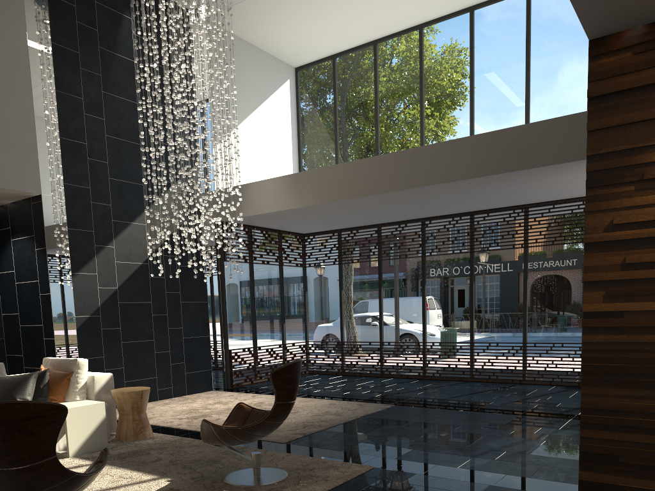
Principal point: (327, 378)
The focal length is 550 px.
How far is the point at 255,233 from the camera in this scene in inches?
390

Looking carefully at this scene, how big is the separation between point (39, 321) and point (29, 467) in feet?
17.4

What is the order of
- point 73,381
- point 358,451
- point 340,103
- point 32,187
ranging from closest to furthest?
point 358,451
point 73,381
point 32,187
point 340,103

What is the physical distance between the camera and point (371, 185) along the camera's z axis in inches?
293

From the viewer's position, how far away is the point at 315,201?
7.98m

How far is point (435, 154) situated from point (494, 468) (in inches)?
170

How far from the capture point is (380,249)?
1005cm

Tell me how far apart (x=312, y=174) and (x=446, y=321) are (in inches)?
133

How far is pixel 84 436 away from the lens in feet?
16.9

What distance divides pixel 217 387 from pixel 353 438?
4.37 metres

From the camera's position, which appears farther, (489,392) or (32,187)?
(489,392)

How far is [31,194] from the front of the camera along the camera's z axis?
675 centimetres

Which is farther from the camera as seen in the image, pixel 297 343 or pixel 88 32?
pixel 297 343

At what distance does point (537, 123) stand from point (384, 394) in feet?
13.2

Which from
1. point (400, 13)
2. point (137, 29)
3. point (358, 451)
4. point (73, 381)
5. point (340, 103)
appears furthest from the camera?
point (340, 103)

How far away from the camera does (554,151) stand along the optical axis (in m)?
6.11

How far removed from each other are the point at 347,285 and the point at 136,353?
4314mm

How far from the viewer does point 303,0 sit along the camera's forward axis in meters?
8.35

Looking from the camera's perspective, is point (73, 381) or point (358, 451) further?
point (73, 381)

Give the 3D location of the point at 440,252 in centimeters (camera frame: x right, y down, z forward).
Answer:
(192, -214, 937)

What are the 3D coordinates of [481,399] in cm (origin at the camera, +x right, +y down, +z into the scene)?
(210, 30, 751)

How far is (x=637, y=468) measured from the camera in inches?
132

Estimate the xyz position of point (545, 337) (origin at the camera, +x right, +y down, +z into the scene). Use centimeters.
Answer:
(340, -64, 862)
